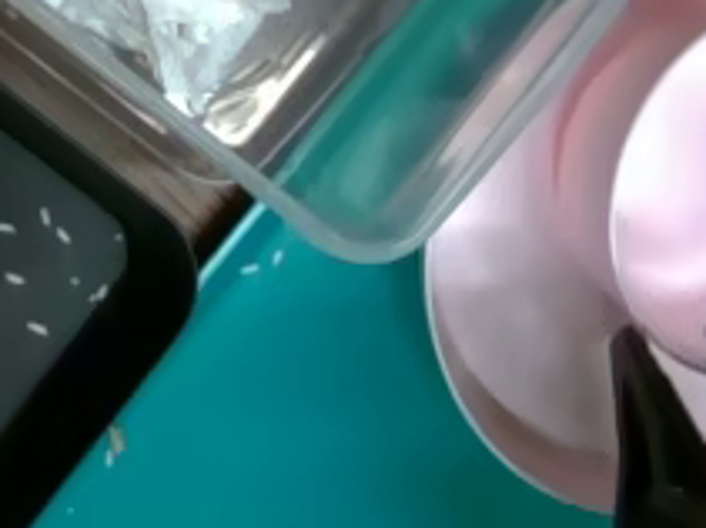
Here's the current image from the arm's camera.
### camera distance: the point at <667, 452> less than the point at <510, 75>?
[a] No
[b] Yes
[a]

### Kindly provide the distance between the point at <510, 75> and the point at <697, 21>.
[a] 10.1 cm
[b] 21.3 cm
[a]

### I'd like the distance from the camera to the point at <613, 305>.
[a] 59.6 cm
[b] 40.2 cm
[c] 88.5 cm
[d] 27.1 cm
[b]

